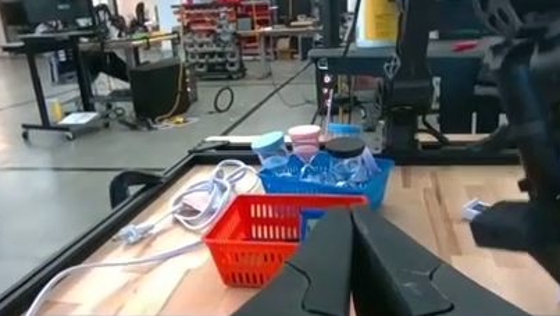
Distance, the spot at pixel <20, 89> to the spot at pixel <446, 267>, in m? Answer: roughly 6.232 meters
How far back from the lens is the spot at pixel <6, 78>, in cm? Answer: The spot at pixel <6, 78> sits about 563.0 centimeters away.
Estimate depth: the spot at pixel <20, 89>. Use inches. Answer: Looks like 214.0 inches.
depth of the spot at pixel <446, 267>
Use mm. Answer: 71 millimeters or so.
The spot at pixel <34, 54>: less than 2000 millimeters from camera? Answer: no
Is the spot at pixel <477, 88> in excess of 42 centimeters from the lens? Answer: yes
